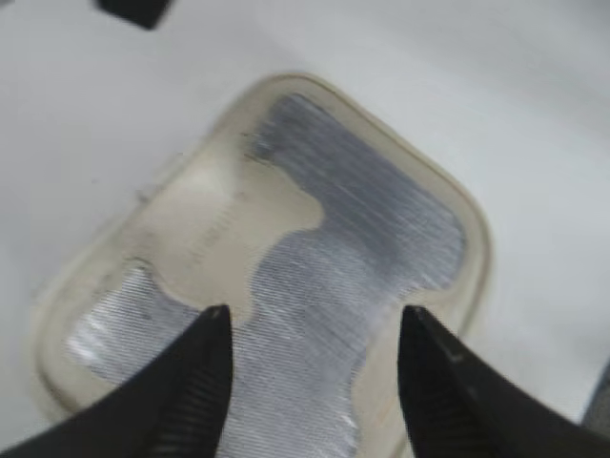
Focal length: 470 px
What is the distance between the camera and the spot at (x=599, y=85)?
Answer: 46 centimeters
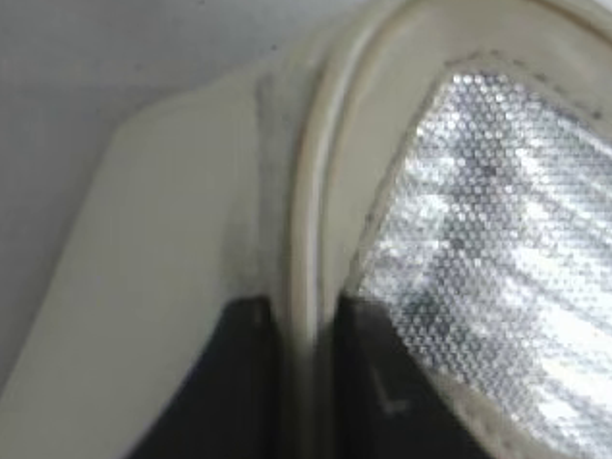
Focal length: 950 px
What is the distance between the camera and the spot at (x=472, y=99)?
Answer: 14 centimeters
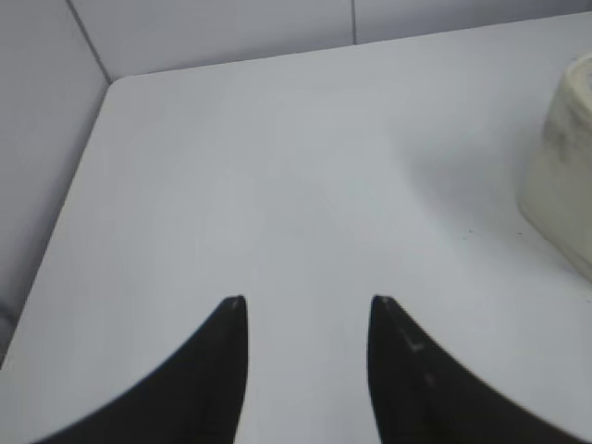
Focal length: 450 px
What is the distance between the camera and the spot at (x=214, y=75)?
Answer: 70 centimeters
